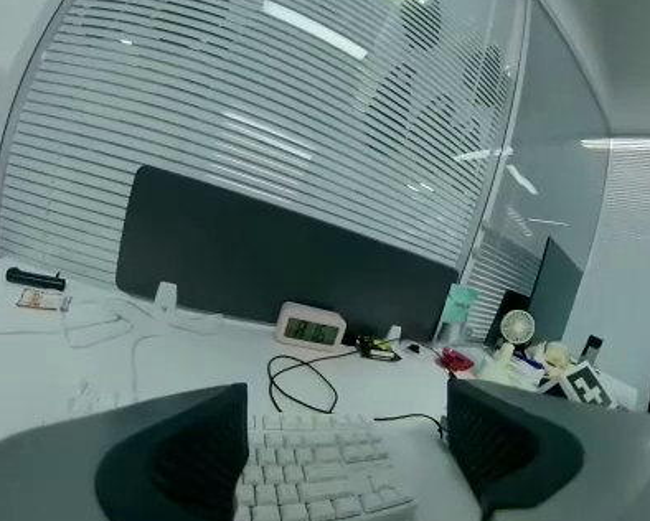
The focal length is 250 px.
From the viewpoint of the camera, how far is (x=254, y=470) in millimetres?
194

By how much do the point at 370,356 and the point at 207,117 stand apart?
604mm

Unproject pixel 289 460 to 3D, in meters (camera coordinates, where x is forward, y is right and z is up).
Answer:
(0.214, -0.042, -0.203)

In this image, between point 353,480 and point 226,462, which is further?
point 353,480

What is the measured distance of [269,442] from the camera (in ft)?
0.749

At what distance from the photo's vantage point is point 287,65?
464mm

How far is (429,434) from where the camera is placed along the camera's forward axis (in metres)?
0.316

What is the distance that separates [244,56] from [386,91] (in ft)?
1.121

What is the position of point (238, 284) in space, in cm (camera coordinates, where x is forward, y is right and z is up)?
(48.0, -16.9, -4.6)

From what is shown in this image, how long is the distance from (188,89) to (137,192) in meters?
0.224

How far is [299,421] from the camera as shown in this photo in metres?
0.259

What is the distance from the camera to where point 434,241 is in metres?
0.686

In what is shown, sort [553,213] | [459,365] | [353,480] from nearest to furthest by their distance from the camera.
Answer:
[353,480]
[459,365]
[553,213]

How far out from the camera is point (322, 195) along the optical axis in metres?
0.553

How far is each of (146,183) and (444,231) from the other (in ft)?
2.422

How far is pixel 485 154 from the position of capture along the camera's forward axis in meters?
0.688

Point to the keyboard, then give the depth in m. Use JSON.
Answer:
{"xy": [319, 469], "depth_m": 0.213}

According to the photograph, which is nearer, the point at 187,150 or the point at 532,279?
the point at 187,150
